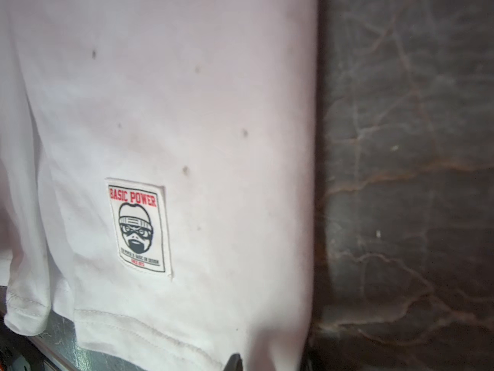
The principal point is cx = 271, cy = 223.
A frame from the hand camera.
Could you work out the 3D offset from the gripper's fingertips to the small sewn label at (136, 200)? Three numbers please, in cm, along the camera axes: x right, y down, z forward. (-5.5, -5.9, 1.2)
